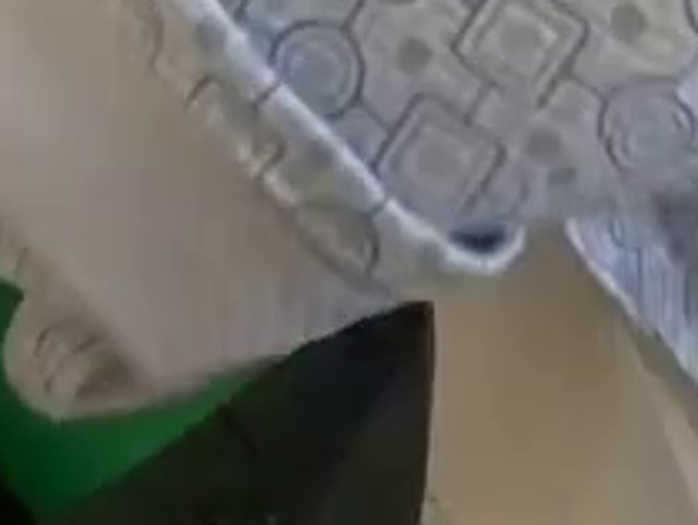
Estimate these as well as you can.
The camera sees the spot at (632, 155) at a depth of 9 cm.
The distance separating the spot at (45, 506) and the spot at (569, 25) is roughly 11 cm.
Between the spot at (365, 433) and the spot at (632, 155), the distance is 4 cm.
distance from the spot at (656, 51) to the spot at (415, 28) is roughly 2 cm
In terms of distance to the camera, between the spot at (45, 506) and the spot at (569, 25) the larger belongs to the spot at (45, 506).
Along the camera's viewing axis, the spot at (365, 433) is 8 cm out.
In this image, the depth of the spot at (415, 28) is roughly 9 cm.
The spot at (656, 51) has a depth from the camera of 9 cm.
